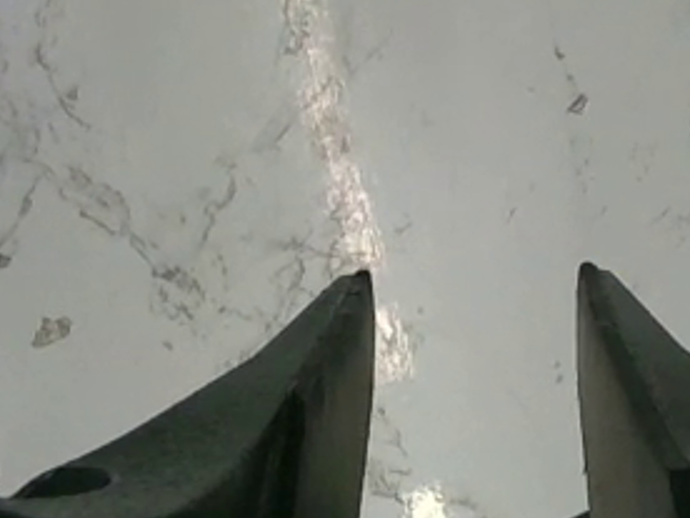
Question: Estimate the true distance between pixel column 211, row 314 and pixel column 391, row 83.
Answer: 3.4 in

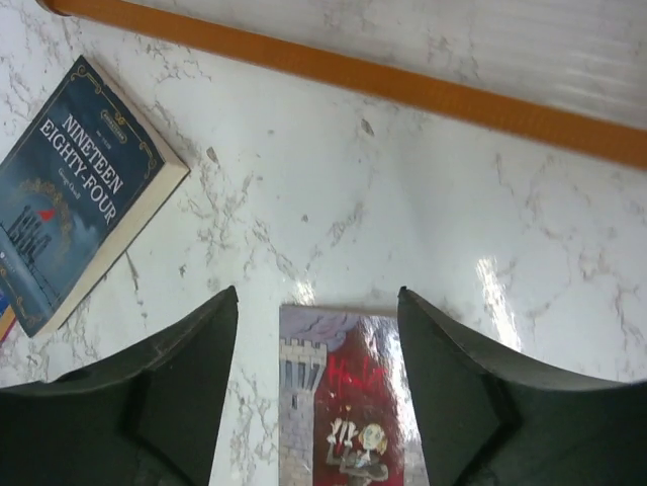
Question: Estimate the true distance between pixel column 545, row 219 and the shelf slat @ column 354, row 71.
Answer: 6.2 in

